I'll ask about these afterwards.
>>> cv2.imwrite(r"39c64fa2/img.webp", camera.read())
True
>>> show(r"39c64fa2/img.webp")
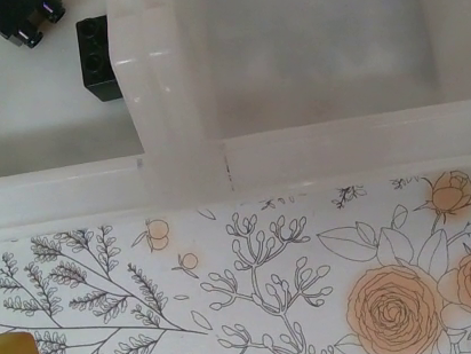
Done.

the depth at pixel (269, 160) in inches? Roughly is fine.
Approx. 6 inches.
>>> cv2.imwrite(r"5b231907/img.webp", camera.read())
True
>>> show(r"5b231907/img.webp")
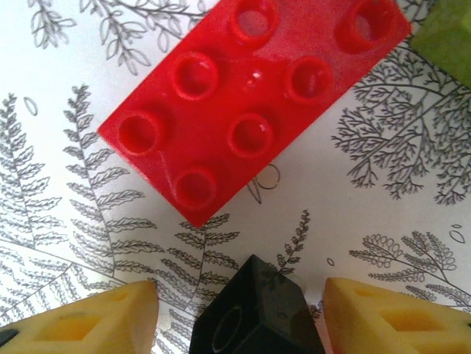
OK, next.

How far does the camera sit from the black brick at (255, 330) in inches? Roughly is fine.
Approx. 3 inches.
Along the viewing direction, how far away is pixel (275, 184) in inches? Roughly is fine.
Approx. 3 inches.
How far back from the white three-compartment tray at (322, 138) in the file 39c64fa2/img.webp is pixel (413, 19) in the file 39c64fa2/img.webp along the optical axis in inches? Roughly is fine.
Approx. 2 inches.
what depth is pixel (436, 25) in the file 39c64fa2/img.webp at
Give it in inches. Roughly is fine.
Approx. 7 inches.
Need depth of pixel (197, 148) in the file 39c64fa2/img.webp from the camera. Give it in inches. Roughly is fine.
Approx. 6 inches.
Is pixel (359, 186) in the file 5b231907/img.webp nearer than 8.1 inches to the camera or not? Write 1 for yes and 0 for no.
1
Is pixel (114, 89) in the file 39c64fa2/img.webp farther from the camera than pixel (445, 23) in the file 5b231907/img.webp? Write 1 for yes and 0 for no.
1
